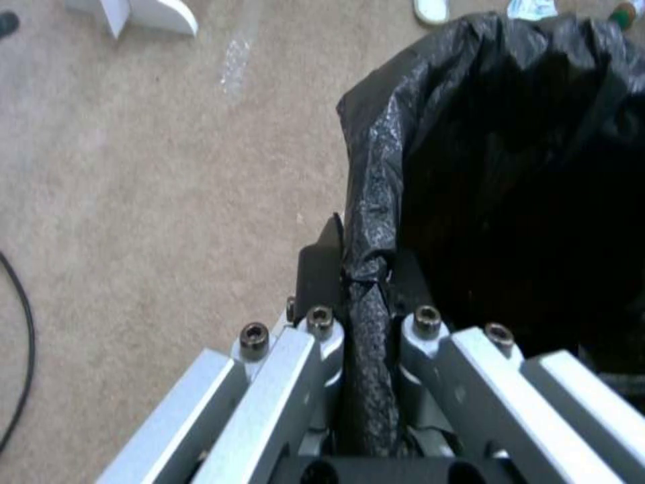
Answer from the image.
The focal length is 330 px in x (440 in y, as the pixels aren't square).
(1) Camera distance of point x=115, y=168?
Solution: 59.5 centimeters
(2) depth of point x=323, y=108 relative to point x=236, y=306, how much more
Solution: 16.5 centimeters
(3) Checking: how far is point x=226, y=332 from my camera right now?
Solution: 51.0 centimeters
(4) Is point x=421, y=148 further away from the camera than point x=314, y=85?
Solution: no
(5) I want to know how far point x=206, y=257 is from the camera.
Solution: 55.2 centimeters
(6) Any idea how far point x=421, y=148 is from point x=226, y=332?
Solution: 42.9 centimeters
